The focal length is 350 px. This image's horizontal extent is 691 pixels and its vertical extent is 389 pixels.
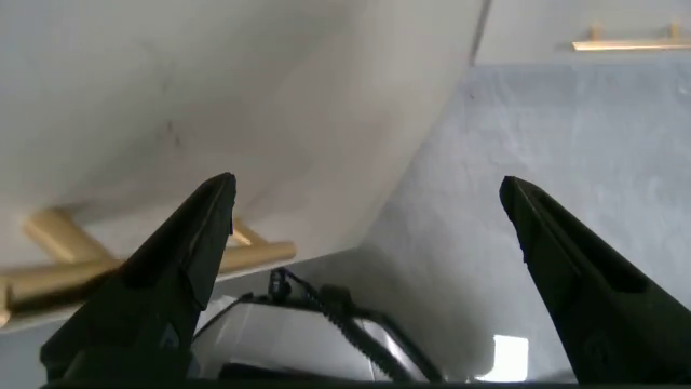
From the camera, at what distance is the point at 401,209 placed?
0.767 meters

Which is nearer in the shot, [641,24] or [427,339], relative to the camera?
[641,24]

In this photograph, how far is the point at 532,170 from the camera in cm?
71.2

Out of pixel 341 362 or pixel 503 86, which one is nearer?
pixel 341 362

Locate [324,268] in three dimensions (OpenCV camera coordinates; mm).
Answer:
(-40, 170, 794)

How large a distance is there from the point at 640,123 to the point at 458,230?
40.0cm

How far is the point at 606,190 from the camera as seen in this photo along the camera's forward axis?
677 mm

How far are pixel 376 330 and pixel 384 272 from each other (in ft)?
0.843

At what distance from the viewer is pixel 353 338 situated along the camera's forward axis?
505 mm

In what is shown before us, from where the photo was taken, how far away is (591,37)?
532 millimetres

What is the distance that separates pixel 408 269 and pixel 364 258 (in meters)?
0.098

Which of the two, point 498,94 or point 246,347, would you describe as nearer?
point 246,347

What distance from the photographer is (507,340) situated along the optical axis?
0.689 m

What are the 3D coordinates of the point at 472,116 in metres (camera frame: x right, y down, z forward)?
(0.277, -0.163, 0.751)

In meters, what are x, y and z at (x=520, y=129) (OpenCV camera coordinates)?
(0.368, -0.131, 0.726)

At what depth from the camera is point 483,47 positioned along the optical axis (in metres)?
0.590

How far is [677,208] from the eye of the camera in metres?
0.646

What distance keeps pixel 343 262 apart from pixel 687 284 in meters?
0.635

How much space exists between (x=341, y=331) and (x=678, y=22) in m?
0.638

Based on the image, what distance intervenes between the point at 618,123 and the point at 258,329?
0.764m

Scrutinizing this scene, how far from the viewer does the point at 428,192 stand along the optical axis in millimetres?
757
